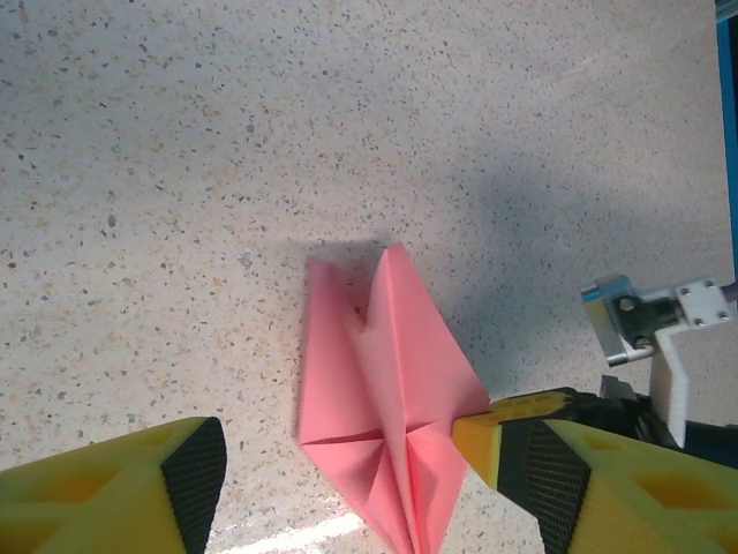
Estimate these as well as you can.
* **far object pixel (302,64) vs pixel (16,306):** pixel (302,64)
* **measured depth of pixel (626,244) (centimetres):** 44.2
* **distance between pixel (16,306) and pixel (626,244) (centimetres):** 48.0
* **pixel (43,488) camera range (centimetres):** 6.4
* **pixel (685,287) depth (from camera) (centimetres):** 19.9
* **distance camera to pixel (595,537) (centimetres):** 6.7
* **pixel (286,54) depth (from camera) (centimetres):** 25.6
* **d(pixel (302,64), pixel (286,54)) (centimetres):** 1.0
